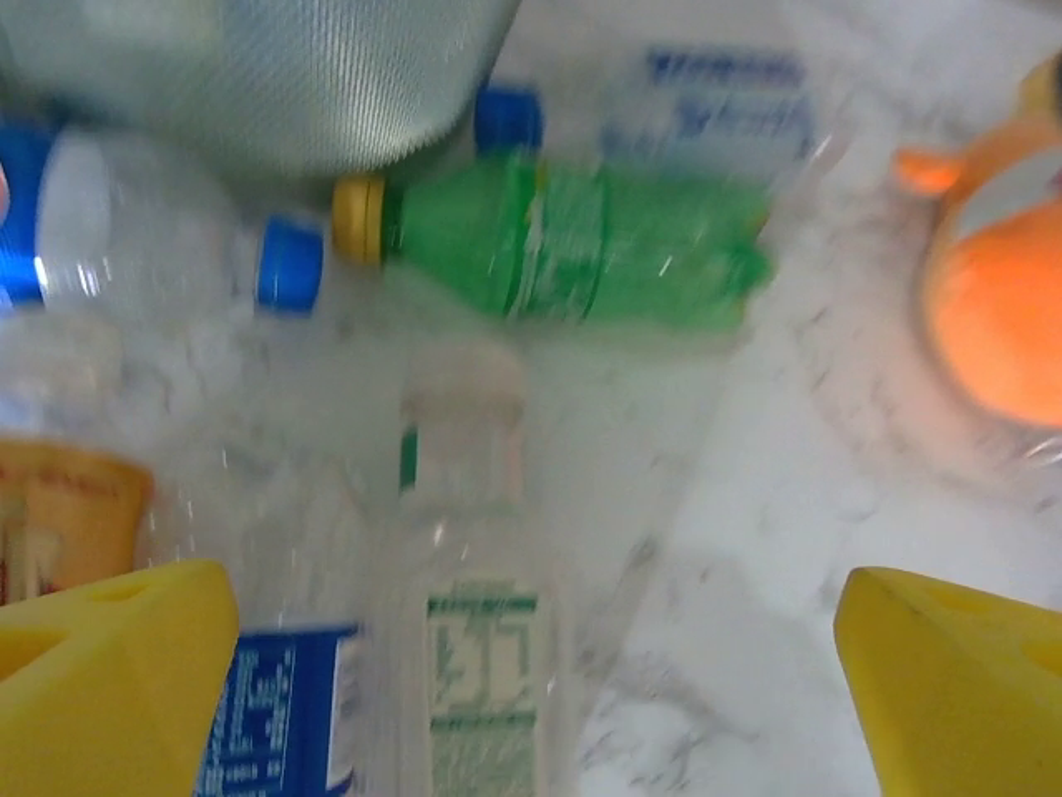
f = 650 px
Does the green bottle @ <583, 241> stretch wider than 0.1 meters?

no

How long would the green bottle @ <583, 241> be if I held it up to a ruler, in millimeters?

approximately 156 millimeters

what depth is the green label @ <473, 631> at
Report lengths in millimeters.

approximately 163 millimeters

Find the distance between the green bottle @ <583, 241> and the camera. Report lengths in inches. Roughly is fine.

approximately 9 inches

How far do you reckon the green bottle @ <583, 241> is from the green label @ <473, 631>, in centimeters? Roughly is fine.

approximately 13 centimeters

